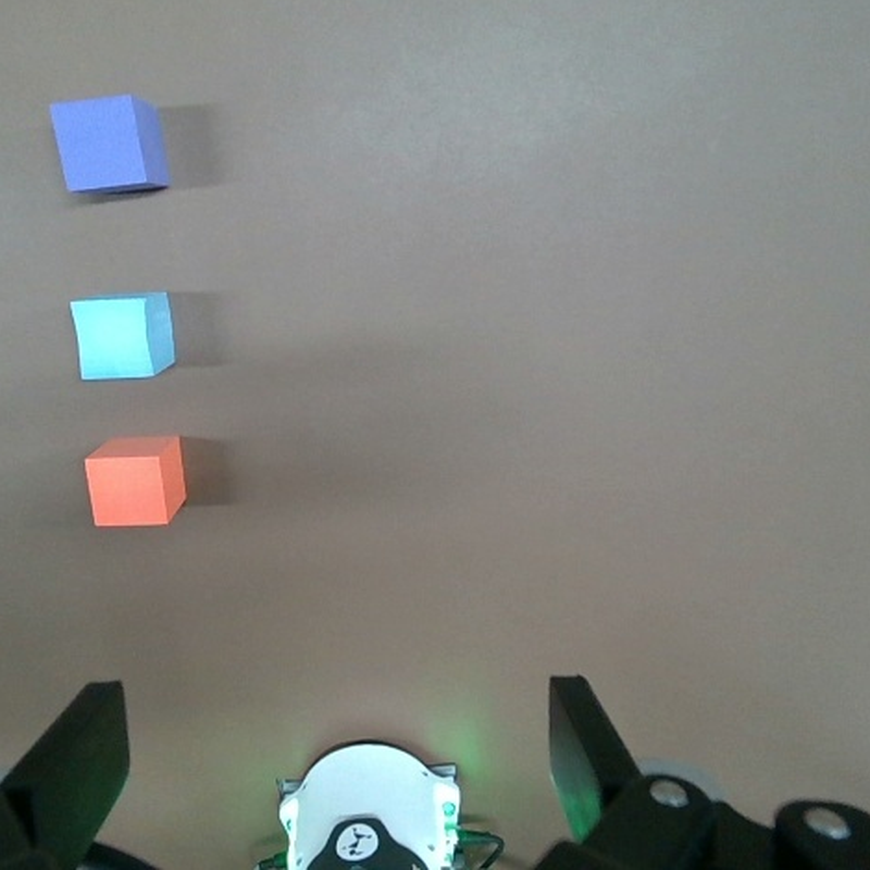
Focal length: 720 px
Which way should the gripper drift, right or left, to bump into the blue block at (108, 137)?
Answer:
left
If the screen darkens row by row starting at the bottom, which of the orange block at (132, 472) or the blue block at (108, 137) goes dark first?
Answer:
the orange block
If the goal is to get the orange block at (132, 472) farther from the photo's vertical midline, should I tap its right or left side?
Answer:
right
If a hand at the photo's centre reaches for the orange block at (132, 472), does it go right or left?
Answer:
left
